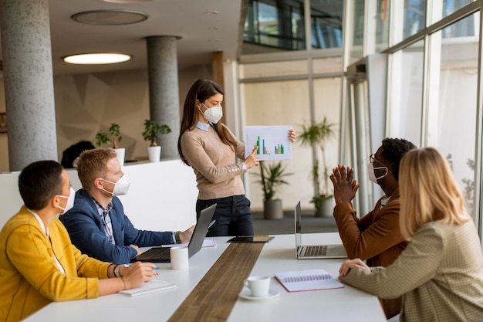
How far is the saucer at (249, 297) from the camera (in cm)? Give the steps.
Edge pixels: (239, 293), (278, 295)
Real span ≈ 14.3 cm
Apparent span = sqrt((278 - 239)^2 + (295 - 293)^2) = 39 px
Focal length ≈ 610 px
Distance = focal length * real span / apparent span = 610 * 14.3 / 39 = 223.7 cm
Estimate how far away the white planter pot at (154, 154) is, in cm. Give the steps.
Edge pixels: (154, 145), (154, 162)
Real span ≈ 20.1 cm
Apparent span = 162 - 145 = 17 px
Distance = focal length * real span / apparent span = 610 * 20.1 / 17 = 721.2 cm
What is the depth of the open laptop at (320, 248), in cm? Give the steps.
Edge pixels: (299, 201), (299, 259)
Real span ≈ 28.7 cm
Apparent span = 259 - 201 = 58 px
Distance = focal length * real span / apparent span = 610 * 28.7 / 58 = 301.8 cm
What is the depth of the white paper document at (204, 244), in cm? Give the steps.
Edge pixels: (161, 245), (216, 244)
Real span ≈ 31.1 cm
Apparent span = sqrt((216 - 161)^2 + (245 - 244)^2) = 55 px
Distance = focal length * real span / apparent span = 610 * 31.1 / 55 = 344.9 cm
